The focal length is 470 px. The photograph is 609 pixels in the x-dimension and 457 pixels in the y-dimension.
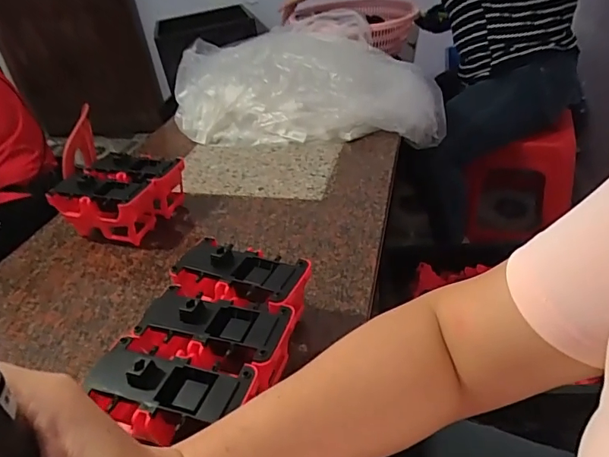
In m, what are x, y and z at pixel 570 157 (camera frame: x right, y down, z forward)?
(0.780, -0.208, 1.388)

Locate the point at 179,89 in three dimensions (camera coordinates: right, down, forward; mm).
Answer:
(-312, -346, 1181)

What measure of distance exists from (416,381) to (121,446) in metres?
0.18

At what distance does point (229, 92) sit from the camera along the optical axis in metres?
1.11

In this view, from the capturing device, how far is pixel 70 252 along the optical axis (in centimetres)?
76.6

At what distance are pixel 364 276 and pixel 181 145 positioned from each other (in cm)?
61.8

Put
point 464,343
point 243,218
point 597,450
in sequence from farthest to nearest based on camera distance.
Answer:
1. point 243,218
2. point 464,343
3. point 597,450

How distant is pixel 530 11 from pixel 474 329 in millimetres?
1277

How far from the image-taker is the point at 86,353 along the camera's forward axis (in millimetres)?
582

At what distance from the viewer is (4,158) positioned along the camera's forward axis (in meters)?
1.32

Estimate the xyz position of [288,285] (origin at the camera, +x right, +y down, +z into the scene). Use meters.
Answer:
(-0.017, 0.063, 0.521)

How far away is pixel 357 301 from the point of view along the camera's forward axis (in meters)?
0.62

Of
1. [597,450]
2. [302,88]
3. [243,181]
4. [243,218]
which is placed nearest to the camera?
[597,450]

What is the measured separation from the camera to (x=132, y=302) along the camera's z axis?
2.143 ft

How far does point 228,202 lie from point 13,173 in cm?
85.4

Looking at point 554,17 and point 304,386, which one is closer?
point 304,386

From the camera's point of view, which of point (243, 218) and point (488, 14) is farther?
point (488, 14)

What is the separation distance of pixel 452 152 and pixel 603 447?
4.216 feet

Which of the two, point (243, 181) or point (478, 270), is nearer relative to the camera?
point (243, 181)

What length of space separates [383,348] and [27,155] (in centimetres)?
138.0

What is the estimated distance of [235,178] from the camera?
937 mm

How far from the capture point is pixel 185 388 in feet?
1.40

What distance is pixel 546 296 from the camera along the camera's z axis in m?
0.26
